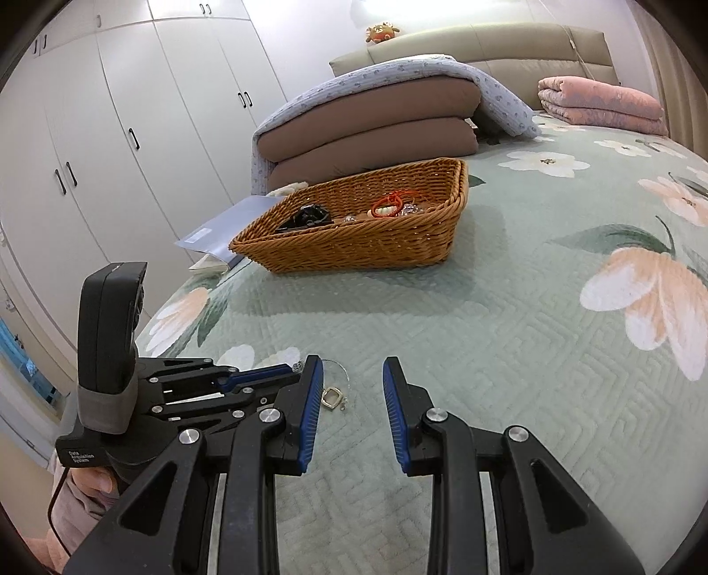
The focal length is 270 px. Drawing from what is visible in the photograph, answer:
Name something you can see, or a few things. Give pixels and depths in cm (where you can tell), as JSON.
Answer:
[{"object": "pink folded quilt", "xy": [601, 104]}, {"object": "blue blanket", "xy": [378, 72], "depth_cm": 49.8}, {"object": "blue booklet", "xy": [225, 229], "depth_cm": 51.0}, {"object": "wicker basket", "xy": [367, 247], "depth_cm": 25.4}, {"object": "red cord bracelet", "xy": [390, 205]}]

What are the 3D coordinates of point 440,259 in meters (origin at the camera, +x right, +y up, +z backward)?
(0.084, 0.033, -0.249)

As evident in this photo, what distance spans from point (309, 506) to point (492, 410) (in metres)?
0.12

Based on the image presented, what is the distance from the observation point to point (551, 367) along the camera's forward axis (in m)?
0.13

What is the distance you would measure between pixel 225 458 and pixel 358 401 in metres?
0.11

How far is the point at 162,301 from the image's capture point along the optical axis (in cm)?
101.5

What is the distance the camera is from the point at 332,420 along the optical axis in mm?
162

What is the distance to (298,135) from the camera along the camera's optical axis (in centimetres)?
64.2

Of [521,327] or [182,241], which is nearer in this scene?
[521,327]

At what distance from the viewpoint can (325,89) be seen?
557 millimetres

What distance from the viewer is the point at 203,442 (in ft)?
0.21

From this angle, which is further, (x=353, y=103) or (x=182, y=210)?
(x=182, y=210)

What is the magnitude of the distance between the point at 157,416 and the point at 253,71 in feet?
7.19

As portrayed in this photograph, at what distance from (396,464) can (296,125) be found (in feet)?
2.52

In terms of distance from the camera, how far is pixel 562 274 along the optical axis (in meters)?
0.18

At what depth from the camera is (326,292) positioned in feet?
0.91

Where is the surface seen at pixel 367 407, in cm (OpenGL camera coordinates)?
(0.9, -7.1, -16.2)

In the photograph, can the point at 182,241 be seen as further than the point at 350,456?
Yes
